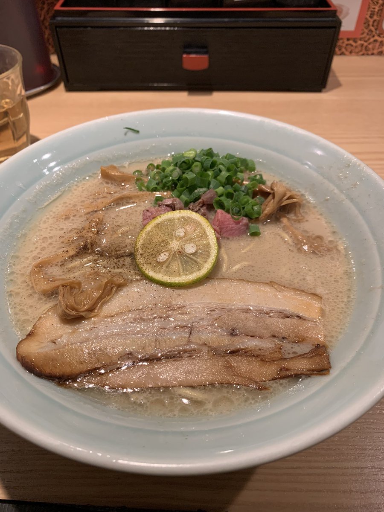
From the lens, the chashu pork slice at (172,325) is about 25 centimetres away.
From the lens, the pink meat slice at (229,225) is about 31 centimetres away.
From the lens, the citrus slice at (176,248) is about 28 centimetres away.
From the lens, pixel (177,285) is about 27 centimetres away.
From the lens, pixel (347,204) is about 29 centimetres away.
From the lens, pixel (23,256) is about 29 centimetres away.
